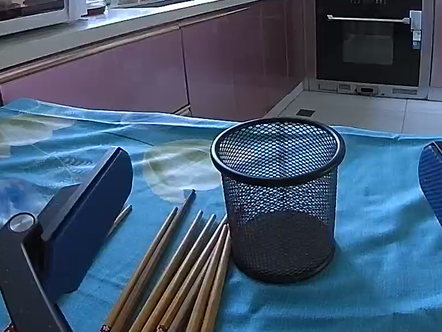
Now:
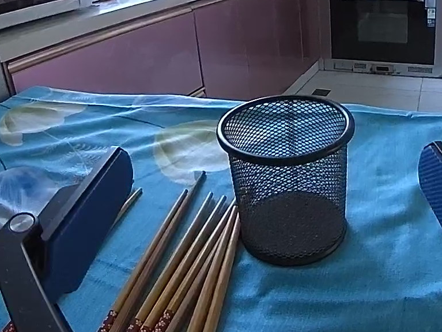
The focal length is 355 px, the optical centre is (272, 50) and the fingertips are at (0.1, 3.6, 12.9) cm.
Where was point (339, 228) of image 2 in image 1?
[328, 247]
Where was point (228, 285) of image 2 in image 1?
[220, 301]
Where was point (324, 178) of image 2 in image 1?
[314, 199]
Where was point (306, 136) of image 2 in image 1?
[296, 158]
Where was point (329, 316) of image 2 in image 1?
[320, 331]
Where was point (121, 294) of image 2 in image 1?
[114, 309]
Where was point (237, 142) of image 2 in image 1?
[229, 162]
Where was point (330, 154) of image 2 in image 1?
[321, 175]
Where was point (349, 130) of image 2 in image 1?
[340, 153]
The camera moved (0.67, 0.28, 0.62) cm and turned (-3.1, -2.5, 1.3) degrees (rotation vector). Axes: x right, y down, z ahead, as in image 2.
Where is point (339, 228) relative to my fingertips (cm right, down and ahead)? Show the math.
In image 1: (328, 247)
Lens distortion: too large to triangulate
Depth by eye ≈ 22.9 cm
Right of the camera ≈ 4.8 cm
Down from the camera ≈ 12.7 cm
From the fingertips = (right, down, depth) − fingertips = (4.8, 12.7, 22.9) − (0.1, 3.6, 12.9) = (4.7, 9.1, 10.0) cm
Between the fingers? no
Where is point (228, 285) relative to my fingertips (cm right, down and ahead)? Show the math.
In image 1: (220, 301)
Lens distortion: too large to triangulate
Depth by eye ≈ 20.2 cm
Right of the camera ≈ -3.0 cm
Down from the camera ≈ 15.9 cm
From the fingertips = (right, down, depth) − fingertips = (-3.0, 15.9, 20.2) − (0.1, 3.6, 12.9) = (-3.1, 12.3, 7.3) cm
Between the fingers? no
